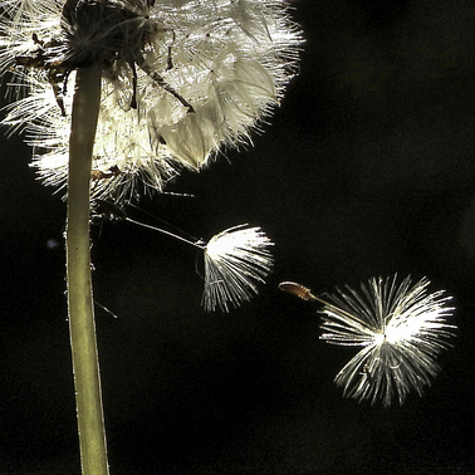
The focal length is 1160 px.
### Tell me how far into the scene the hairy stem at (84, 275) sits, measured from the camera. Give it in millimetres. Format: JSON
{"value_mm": 117}

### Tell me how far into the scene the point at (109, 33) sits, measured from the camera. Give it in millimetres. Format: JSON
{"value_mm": 115}

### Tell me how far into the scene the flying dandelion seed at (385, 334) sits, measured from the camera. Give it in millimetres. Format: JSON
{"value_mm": 119}

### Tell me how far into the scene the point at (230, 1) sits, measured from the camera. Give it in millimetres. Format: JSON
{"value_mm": 120}

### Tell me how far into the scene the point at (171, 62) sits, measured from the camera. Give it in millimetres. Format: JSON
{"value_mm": 118}

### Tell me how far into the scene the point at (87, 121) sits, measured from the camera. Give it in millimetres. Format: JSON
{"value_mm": 116}

